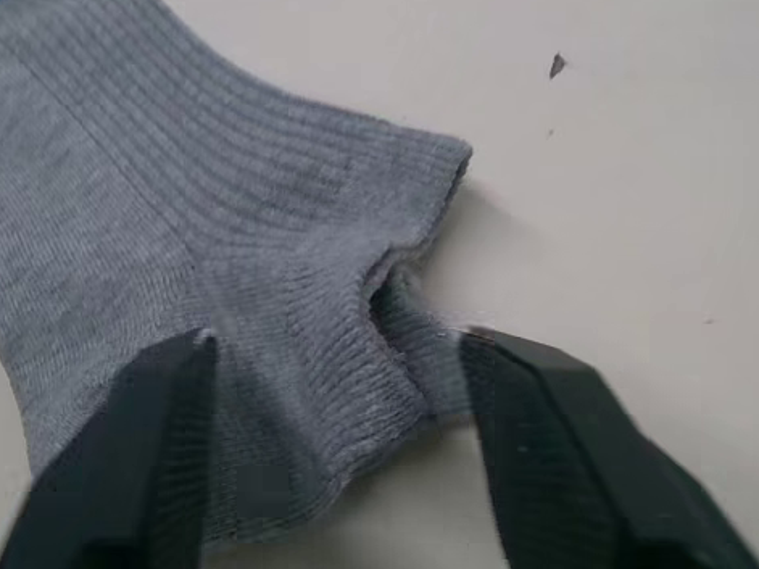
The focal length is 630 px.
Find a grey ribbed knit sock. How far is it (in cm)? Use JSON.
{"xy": [129, 195], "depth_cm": 13.4}
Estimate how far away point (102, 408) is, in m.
0.072
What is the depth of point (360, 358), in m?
0.094
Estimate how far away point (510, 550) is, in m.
0.078
